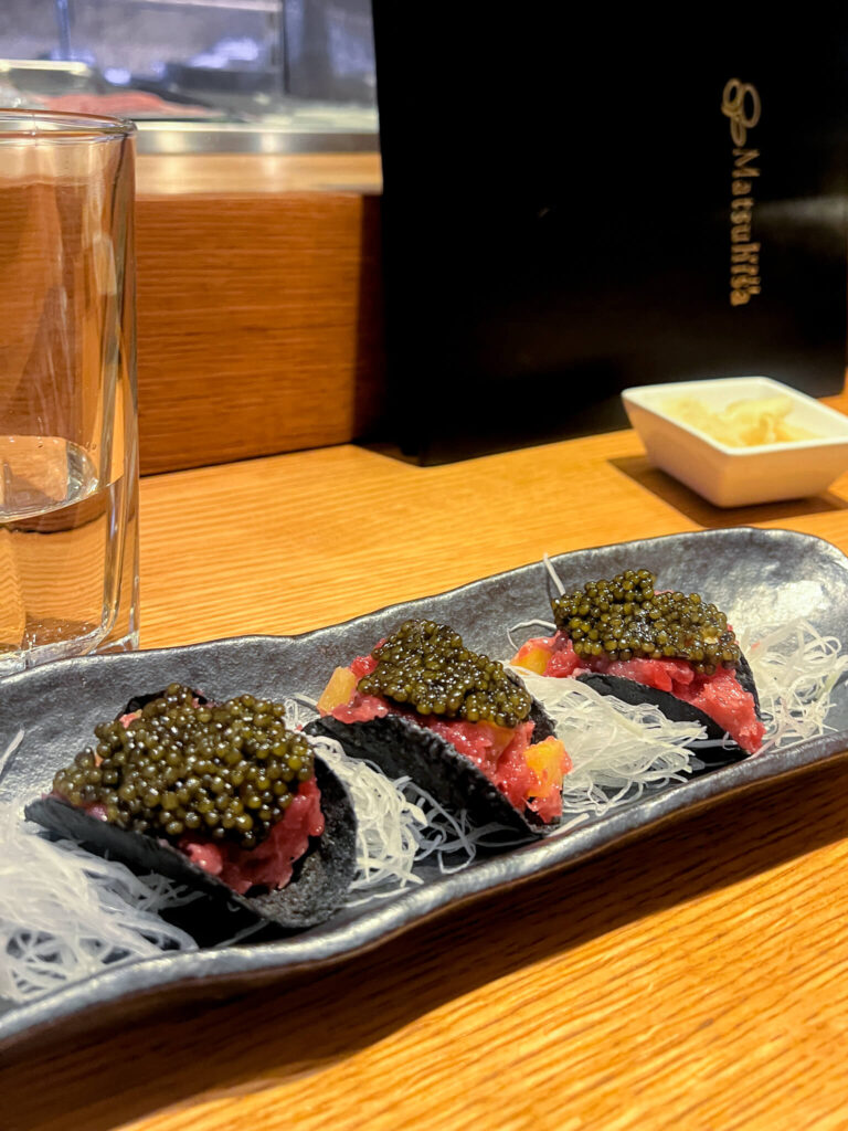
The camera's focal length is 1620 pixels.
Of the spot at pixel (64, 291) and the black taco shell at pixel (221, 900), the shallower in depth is the black taco shell at pixel (221, 900).
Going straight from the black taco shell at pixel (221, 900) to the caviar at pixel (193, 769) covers 2.8 cm.
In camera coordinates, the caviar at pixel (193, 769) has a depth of 34.3 cm.
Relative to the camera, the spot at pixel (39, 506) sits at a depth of 43.6 cm.
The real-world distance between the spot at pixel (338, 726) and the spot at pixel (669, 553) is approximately 14.9 cm.
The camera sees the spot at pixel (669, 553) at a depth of 49.2 cm.
